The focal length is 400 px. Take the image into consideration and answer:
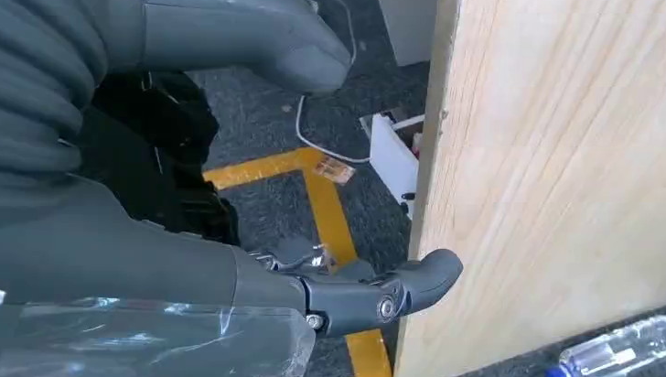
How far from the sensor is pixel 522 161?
198 mm

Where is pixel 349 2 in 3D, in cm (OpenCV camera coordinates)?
(6.6, -76.2, 159.7)

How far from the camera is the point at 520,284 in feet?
1.16

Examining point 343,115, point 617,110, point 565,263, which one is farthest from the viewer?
point 343,115

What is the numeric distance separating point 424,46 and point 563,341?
0.95 m

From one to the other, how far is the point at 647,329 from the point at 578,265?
404mm

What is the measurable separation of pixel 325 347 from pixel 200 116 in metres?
0.47

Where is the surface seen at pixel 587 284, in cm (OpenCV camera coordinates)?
(27.7, 10.4, 41.6)

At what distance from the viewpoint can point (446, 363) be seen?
0.55m

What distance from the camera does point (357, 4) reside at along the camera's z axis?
158.0cm

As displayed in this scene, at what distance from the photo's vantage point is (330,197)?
0.93 metres

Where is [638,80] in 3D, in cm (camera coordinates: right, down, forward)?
(13.8, -4.9, 16.9)

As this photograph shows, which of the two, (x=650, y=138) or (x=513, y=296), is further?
(x=513, y=296)

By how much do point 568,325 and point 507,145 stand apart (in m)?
0.52

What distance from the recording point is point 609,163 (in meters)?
0.22

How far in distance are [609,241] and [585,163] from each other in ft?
0.52

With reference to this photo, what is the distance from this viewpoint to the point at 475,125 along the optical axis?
0.551ft

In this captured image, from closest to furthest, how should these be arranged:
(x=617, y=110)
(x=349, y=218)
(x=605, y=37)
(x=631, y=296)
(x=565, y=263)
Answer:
(x=605, y=37), (x=617, y=110), (x=565, y=263), (x=631, y=296), (x=349, y=218)

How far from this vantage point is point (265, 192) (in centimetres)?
94.5

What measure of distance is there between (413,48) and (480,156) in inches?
46.62

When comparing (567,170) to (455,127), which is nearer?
(455,127)

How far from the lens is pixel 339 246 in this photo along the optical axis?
0.84 meters

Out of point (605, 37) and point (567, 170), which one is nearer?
point (605, 37)
